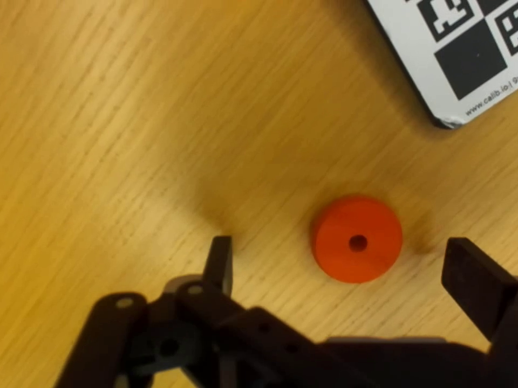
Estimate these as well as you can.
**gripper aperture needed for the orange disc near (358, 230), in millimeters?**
35

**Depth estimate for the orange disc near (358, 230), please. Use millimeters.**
155

